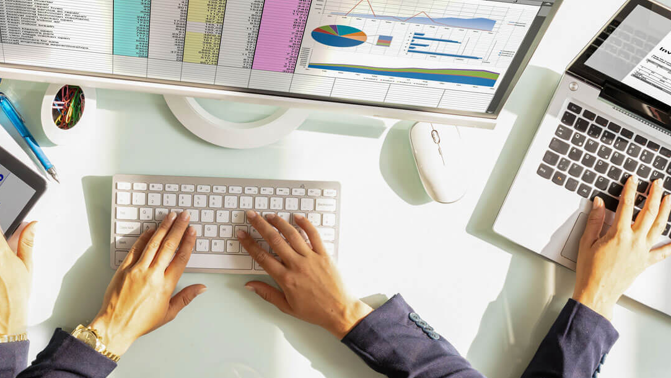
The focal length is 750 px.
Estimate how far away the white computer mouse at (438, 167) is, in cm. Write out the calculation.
Edge pixels: (427, 122), (449, 203)
Physical span ≈ 12.0 cm
Apparent span = √((449 − 427)² + (203 − 122)²) = 84 px
Depth = focal length × physical span / apparent span = 750 × 12.0 / 84 = 107.1 cm
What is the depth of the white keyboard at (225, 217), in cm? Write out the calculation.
Edge pixels: (111, 220), (338, 229)
Physical span ≈ 32.6 cm
Apparent span = √((338 − 111)² + (229 − 220)²) = 227 px
Depth = focal length × physical span / apparent span = 750 × 32.6 / 227 = 107.7 cm
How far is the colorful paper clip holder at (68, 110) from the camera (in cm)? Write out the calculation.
Edge pixels: (68, 84), (68, 129)
Physical span ≈ 6.3 cm
Apparent span = 129 − 84 = 45 px
Depth = focal length × physical span / apparent span = 750 × 6.3 / 45 = 105.0 cm
